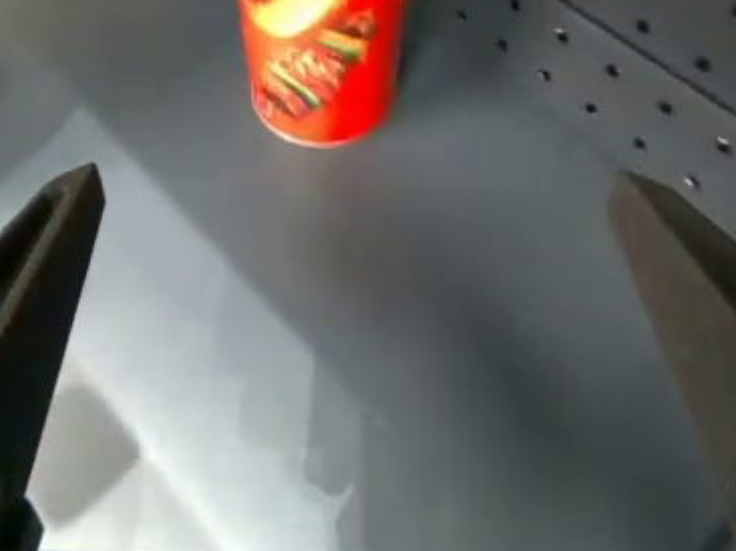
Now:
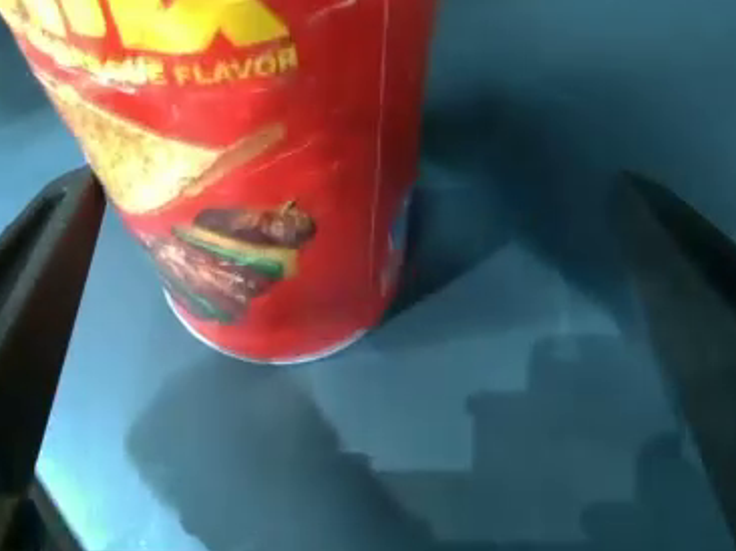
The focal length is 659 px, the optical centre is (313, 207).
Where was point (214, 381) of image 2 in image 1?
[68, 411]
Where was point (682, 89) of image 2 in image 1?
[418, 199]
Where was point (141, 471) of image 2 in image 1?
hidden
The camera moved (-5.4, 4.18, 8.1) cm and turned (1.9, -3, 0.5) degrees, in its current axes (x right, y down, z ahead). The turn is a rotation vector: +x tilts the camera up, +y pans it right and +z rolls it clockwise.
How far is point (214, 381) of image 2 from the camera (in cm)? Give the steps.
In image 1: (68, 411)
Lens distortion: small
Without the rotation = (68, 411) rotated by (-1.9, 3, -0.5) degrees = (106, 433)
Disparity in x = 106 - 214 = -108 px
Pixels from centre = 106 - 313 = -207 px
Depth = (focal length * move right - pixels from centre * move ahead) / disparity = (659 * (-5.4) - (-207) * 8.1) / (-108) = (-3558.6 - (-1676.7)) / (-108) = -1881.9 / (-108) = 17.4 cm
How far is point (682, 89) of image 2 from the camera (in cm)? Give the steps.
In image 1: (418, 199)
Lens distortion: small
Without the rotation = (418, 199) rotated by (-1.9, 3, -0.5) degrees = (454, 220)
Disparity in x = 454 - 682 = -228 px
Pixels from centre = 454 - 313 = 141 px
Depth = (focal length * move right - pixels from centre * move ahead) / disparity = (659 * (-5.4) - 141 * 8.1) / (-228) = (-3558.6 - 1142.1) / (-228) = -4700.7 / (-228) = 20.6 cm
